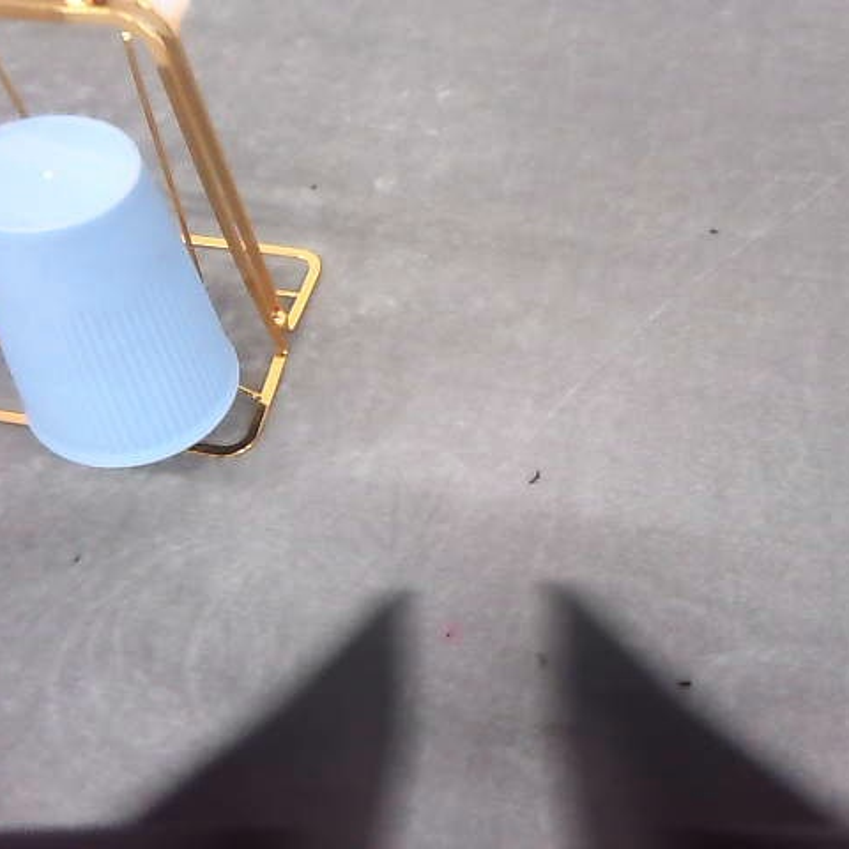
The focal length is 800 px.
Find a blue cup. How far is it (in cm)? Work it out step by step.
Pixel: (122, 363)
Opposite edges: (30, 119), (159, 458)
Size in pixels = √((159 - 30)² + (458 - 119)²) = 363 px
True size ≈ 12.3 cm
Depth = focal length × true size / size in pixels = 800 × 12.3 / 363 = 27.1 cm
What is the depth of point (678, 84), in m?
0.507
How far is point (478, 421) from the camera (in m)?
0.368
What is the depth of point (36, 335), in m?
0.258
